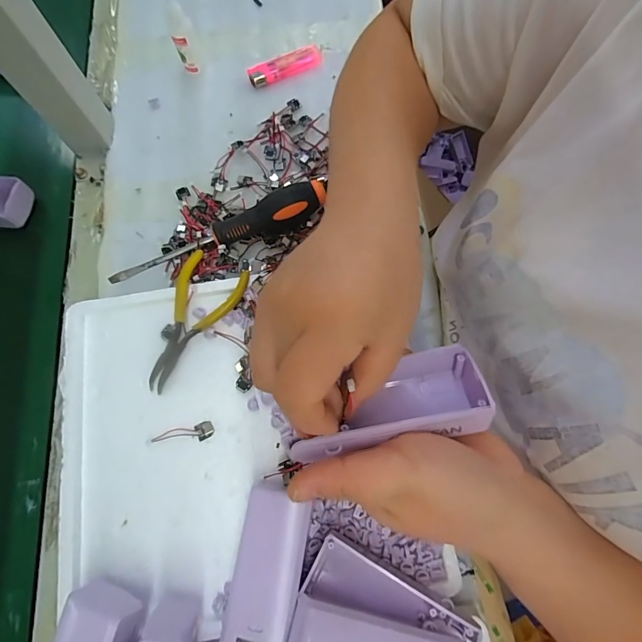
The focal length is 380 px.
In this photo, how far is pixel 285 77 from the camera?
0.411m

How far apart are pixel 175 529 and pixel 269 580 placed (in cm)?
8.5

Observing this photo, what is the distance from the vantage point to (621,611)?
0.631 ft

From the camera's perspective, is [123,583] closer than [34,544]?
Yes

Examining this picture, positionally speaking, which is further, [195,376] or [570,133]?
[195,376]

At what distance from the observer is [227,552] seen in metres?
0.275

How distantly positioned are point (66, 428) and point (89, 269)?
14.8cm

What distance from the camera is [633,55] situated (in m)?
0.168

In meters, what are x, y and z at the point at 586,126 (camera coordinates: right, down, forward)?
(0.125, -0.091, 0.181)

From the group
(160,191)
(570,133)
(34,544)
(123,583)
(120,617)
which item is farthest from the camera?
(160,191)

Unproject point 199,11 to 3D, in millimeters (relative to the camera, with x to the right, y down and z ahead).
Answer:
(-140, -357, 442)

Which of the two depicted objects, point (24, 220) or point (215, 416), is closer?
point (215, 416)

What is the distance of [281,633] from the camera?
23.1 cm

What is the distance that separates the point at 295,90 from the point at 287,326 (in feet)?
1.122

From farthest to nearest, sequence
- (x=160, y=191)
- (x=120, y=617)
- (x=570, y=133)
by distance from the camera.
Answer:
(x=160, y=191)
(x=120, y=617)
(x=570, y=133)

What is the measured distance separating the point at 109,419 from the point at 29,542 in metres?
0.117

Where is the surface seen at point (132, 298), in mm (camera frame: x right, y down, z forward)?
(-160, -19, 326)

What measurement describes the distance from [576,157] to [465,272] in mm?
79

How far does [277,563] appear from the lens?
0.249 meters

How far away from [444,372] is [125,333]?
0.837 feet

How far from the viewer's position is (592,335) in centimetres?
17.9

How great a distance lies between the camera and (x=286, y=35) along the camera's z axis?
43.0 cm

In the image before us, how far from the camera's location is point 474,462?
184 millimetres
